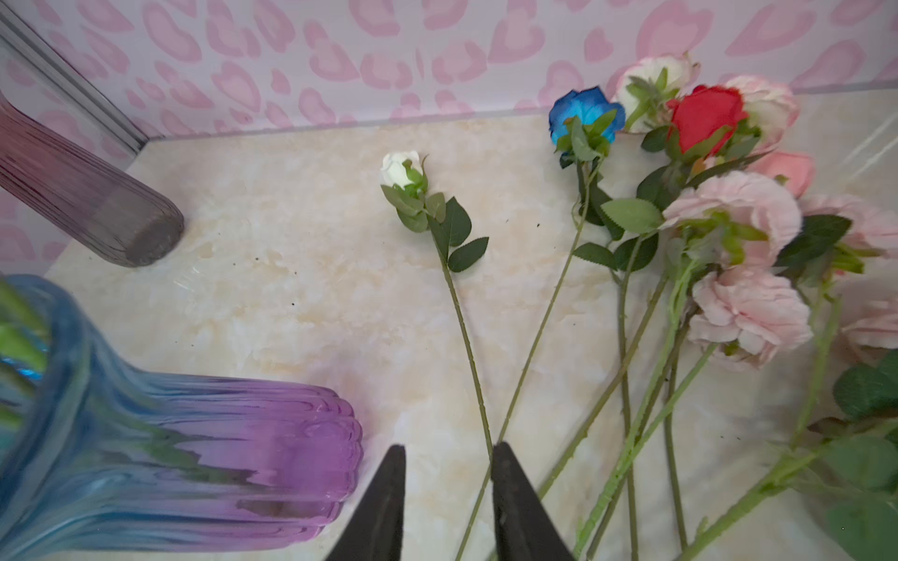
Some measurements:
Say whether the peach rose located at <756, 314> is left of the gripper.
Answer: No.
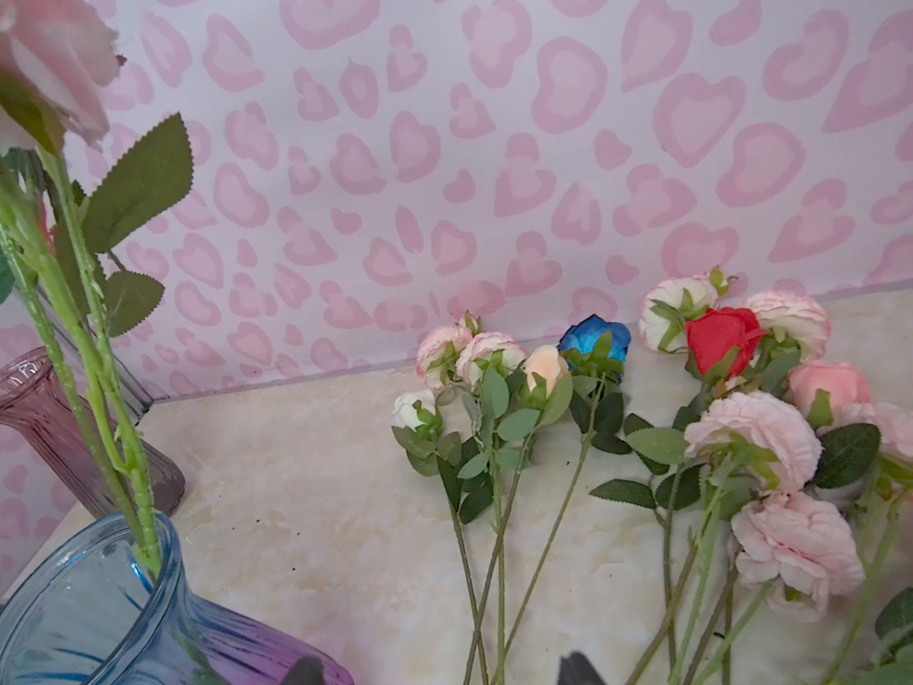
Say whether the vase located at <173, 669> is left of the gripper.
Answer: Yes.
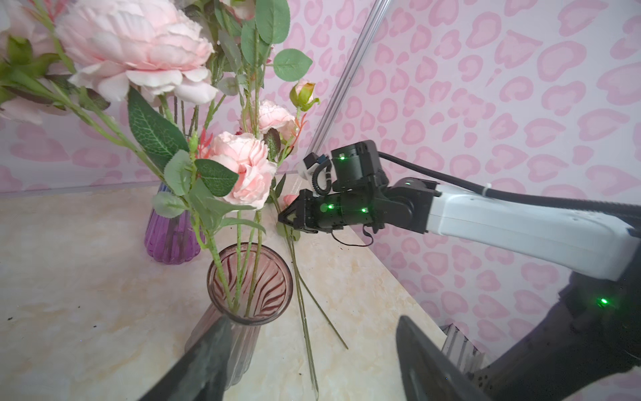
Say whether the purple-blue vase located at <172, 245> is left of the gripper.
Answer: Yes.
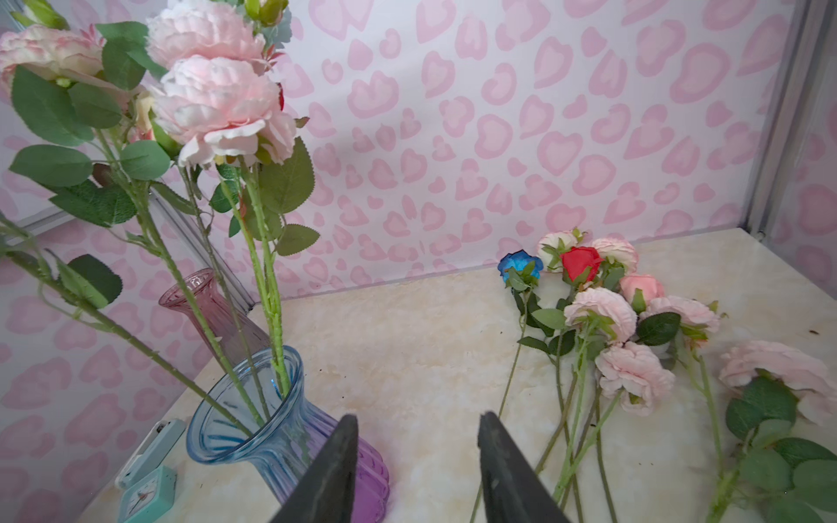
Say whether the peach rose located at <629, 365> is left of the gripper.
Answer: No.
